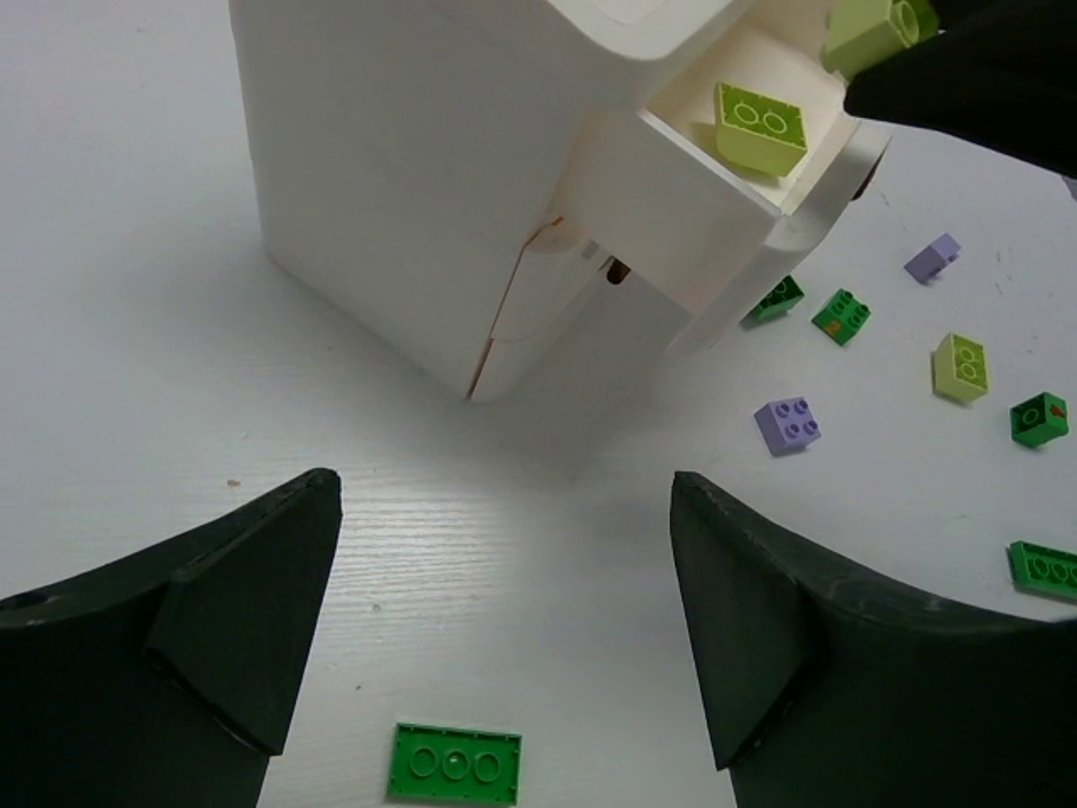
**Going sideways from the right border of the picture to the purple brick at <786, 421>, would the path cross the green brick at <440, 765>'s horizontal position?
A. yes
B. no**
B

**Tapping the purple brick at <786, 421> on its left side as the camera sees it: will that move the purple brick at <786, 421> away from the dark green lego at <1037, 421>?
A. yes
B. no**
B

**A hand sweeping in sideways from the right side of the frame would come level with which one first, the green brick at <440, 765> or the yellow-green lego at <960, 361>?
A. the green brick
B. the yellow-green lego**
B

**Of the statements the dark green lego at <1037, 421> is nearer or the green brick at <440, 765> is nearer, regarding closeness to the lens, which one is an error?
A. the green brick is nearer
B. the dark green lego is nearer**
B

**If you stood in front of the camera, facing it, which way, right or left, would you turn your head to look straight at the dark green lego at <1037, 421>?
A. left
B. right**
A

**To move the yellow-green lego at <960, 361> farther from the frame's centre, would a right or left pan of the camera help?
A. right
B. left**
B

